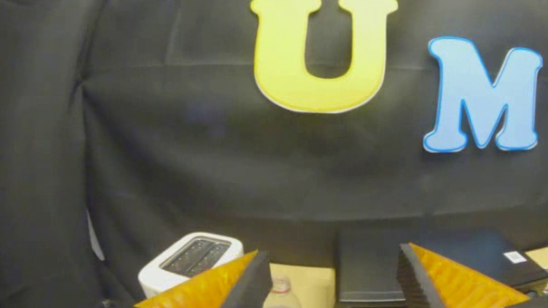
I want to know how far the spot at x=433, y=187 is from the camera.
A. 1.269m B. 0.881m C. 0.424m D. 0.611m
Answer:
D.
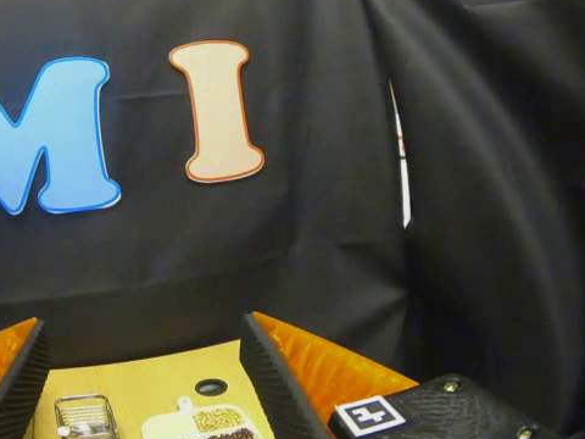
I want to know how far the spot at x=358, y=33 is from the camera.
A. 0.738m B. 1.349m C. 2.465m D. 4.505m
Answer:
A.
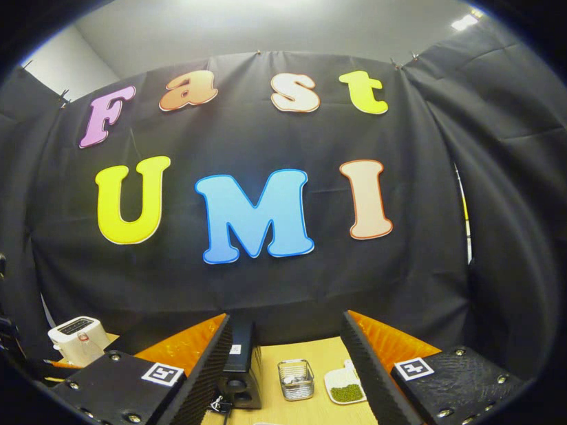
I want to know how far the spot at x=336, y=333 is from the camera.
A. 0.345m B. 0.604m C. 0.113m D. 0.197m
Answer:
B.
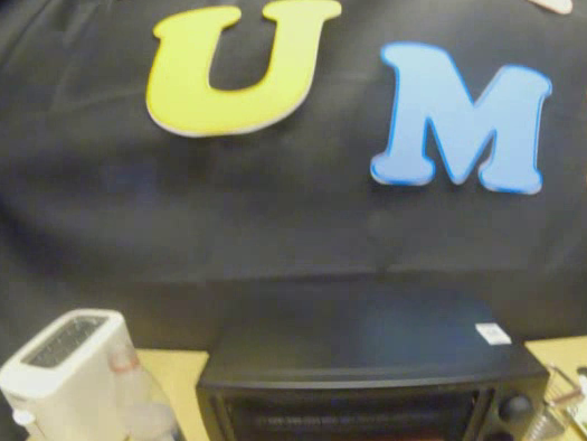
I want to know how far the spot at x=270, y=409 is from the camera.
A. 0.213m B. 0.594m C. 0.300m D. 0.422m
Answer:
C.
